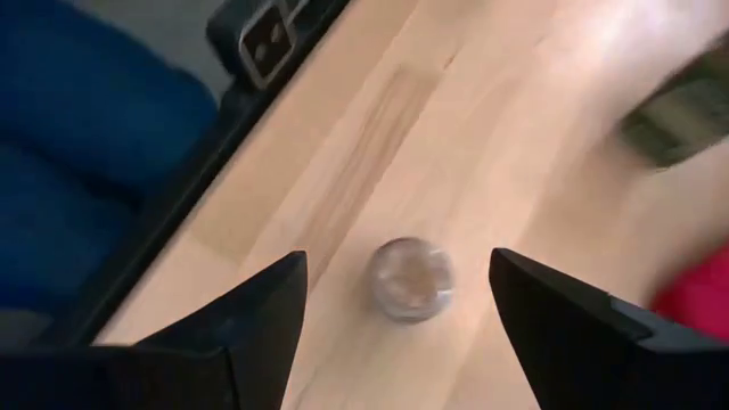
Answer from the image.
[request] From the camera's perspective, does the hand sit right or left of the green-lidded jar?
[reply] left
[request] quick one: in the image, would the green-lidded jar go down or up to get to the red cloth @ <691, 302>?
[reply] down
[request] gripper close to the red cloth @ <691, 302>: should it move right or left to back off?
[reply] left
